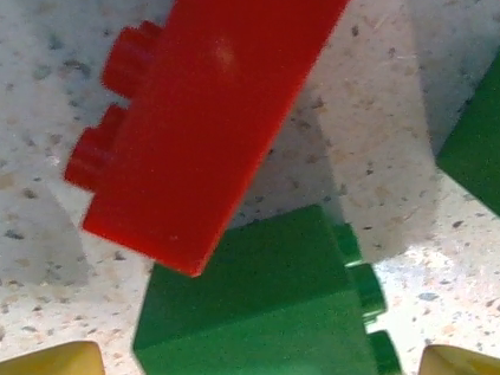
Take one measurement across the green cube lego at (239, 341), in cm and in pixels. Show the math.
Actual size ≈ 3.9 cm
Edge pixels: (143, 368), (361, 308)
Size in pixels = √((361 - 143)² + (368 - 308)²) = 226 px
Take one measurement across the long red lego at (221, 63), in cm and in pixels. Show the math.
Actual size ≈ 2.4 cm
Edge pixels: (145, 21), (293, 102)
Size in pixels = √((293 - 145)² + (102 - 21)²) = 169 px
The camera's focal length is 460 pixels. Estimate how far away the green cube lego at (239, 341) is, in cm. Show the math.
Depth = focal length × actual size / size in pixels = 460 × 3.9 / 226 = 7.9 cm
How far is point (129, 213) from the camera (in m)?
0.07
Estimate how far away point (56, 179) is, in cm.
9.6
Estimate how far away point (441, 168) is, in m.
0.10
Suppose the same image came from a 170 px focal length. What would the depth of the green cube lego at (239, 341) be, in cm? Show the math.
Depth = focal length × actual size / size in pixels = 170 × 3.9 / 226 = 2.9 cm
